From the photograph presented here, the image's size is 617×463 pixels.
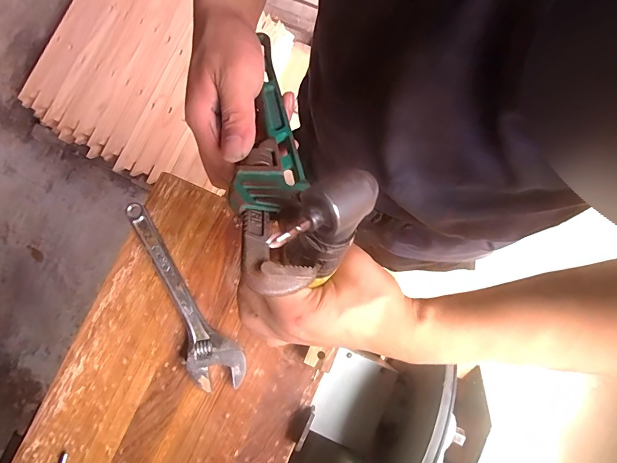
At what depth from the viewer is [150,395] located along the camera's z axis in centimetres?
47.1

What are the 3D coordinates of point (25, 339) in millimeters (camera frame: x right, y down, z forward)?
(-1006, 385, 1240)

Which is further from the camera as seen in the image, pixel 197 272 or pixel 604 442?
pixel 604 442

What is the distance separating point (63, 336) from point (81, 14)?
1112 mm

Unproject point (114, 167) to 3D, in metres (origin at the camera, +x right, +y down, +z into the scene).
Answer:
(-0.617, -0.203, 1.119)

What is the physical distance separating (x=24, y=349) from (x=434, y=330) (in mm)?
1500

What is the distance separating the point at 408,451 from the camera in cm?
58.6

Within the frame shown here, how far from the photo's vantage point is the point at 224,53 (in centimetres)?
25.4

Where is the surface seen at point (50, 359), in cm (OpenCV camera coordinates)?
(-90.2, 44.6, 122.4)

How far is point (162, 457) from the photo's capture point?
457 millimetres

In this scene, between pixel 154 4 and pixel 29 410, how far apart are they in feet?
4.796

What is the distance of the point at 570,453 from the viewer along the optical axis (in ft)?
4.132

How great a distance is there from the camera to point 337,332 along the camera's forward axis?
26.3 cm

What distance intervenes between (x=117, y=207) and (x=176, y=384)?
1.146 m

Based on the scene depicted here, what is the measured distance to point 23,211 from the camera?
1336mm

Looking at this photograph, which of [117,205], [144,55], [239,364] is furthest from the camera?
[117,205]

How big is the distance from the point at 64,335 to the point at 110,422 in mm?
1012

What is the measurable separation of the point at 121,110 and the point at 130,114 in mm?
35

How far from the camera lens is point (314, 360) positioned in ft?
1.511

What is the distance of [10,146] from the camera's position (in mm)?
1366

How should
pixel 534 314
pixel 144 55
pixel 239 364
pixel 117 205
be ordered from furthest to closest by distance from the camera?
pixel 117 205 → pixel 144 55 → pixel 239 364 → pixel 534 314

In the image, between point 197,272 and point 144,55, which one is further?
point 144,55

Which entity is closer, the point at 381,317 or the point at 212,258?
the point at 381,317
